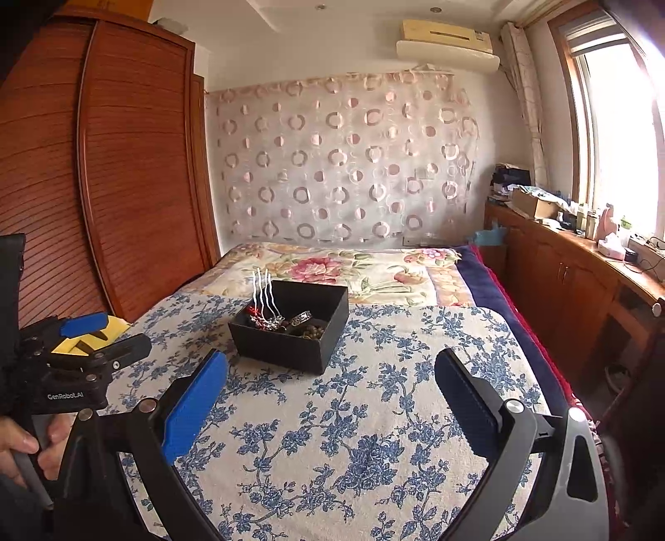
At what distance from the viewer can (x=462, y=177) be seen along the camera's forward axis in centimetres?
178.7

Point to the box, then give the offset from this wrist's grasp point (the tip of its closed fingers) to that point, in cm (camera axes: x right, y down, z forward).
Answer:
(287, 349), offset (-5.2, 4.4, 16.0)

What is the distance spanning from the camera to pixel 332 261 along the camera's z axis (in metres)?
1.351

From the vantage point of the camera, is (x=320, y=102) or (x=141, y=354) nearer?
(x=141, y=354)

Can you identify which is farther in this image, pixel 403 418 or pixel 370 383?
pixel 370 383

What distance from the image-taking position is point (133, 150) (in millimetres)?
733

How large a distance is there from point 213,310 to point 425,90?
215.4cm

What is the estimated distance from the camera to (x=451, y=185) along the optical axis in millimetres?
1836

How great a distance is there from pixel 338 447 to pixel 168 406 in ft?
0.629

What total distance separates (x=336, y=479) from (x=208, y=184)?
2.477 metres

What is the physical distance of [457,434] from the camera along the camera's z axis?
0.197 meters

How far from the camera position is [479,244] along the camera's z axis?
5.170 ft

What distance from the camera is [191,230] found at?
4.048 ft

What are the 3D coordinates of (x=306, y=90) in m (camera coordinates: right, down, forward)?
(-0.204, -1.559, 1.672)

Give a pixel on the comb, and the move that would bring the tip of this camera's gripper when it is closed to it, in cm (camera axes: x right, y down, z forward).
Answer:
[261, 291], offset (-10.5, -2.0, 24.4)

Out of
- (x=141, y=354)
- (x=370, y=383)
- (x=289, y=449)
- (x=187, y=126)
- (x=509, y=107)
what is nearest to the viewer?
(x=141, y=354)

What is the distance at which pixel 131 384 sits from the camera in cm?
26.0

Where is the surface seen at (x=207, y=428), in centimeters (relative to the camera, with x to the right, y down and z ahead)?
(-13.4, 15.9, 21.9)

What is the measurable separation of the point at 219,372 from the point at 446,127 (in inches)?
87.38
